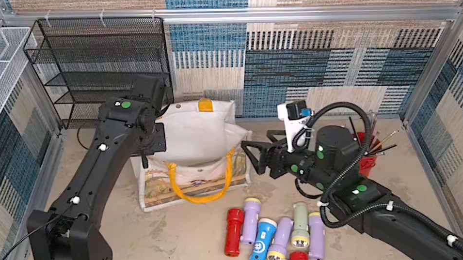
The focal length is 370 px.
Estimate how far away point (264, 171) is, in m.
0.728
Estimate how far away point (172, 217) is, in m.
1.006
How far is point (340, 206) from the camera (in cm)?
60.2
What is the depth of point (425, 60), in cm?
110.8
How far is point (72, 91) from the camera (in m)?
1.145
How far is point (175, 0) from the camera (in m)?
0.942
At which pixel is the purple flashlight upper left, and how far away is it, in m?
(251, 205), 0.988 m
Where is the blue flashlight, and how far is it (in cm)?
(265, 236), 93.2 cm
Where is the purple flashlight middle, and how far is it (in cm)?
(278, 250), 90.7 cm
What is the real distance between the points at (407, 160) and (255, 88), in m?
0.520
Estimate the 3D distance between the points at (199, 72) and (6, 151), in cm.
58.5
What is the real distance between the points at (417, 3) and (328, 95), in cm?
36.0
